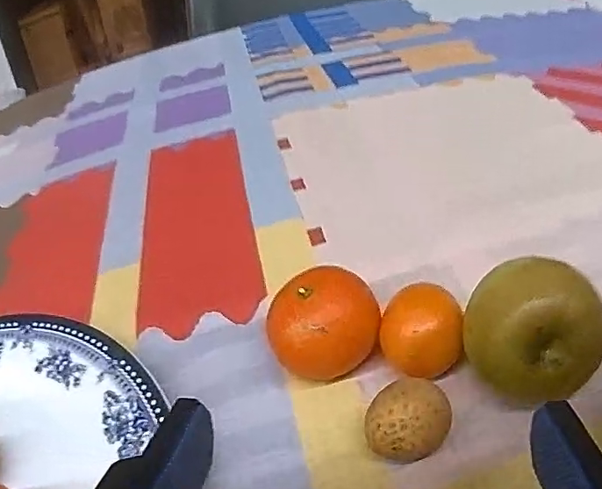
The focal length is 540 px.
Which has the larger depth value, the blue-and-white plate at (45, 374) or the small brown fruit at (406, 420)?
the blue-and-white plate
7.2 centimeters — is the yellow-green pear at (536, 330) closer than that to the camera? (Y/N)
N
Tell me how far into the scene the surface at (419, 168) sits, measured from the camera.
29.2 centimeters
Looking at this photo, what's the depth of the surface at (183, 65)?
50.1 centimeters
